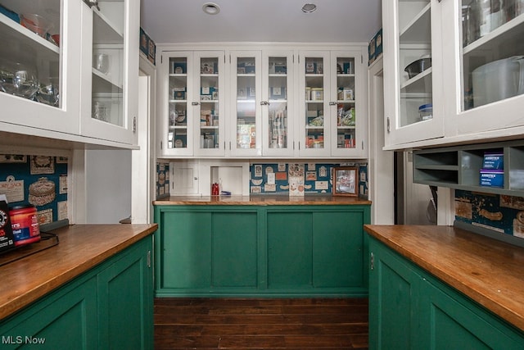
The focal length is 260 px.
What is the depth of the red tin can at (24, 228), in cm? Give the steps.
Edge pixels: (22, 205), (28, 244)
Real size ≈ 15.2 cm
Size in pixels = √((28 - 22)² + (244 - 205)²) = 39 px
Depth = focal length × real size / size in pixels = 260 × 15.2 / 39 = 101.3 cm
